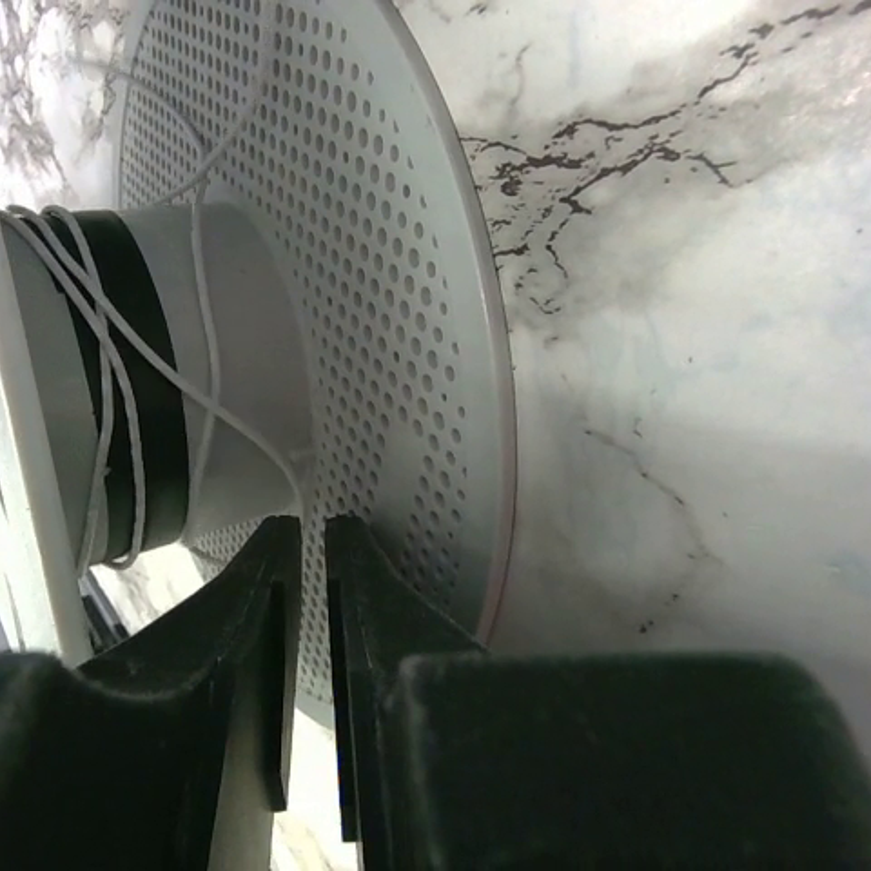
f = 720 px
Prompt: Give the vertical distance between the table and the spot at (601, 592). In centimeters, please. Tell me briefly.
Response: Its height is 0.0 cm.

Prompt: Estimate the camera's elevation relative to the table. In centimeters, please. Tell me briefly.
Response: It's 7.4 cm up.

